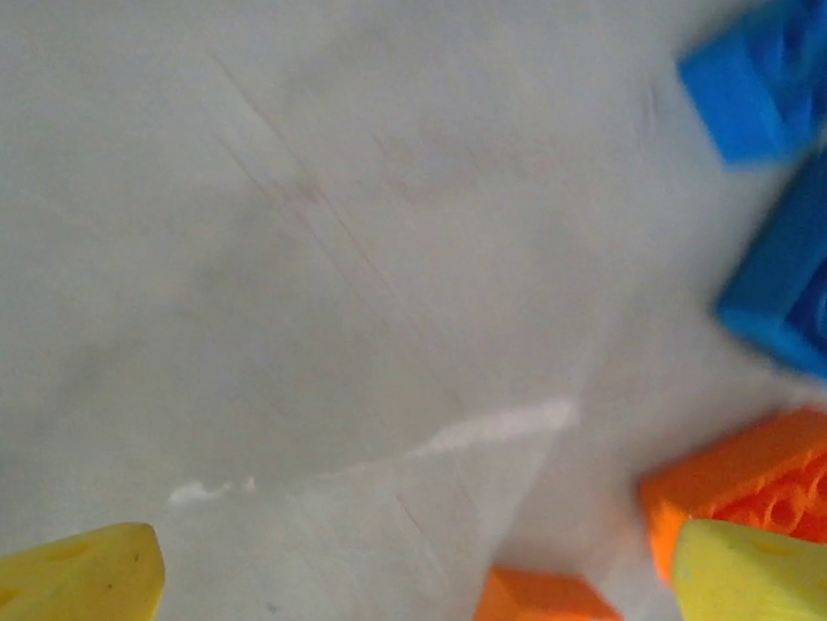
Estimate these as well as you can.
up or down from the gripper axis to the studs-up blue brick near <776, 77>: up
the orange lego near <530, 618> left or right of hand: right
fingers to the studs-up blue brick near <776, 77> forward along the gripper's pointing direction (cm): 7.0
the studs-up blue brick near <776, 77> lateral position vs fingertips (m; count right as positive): 0.082
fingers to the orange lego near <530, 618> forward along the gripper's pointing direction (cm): 2.4
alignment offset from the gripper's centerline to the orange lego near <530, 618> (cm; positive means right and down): [2.8, 4.8]
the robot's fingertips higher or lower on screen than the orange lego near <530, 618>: higher
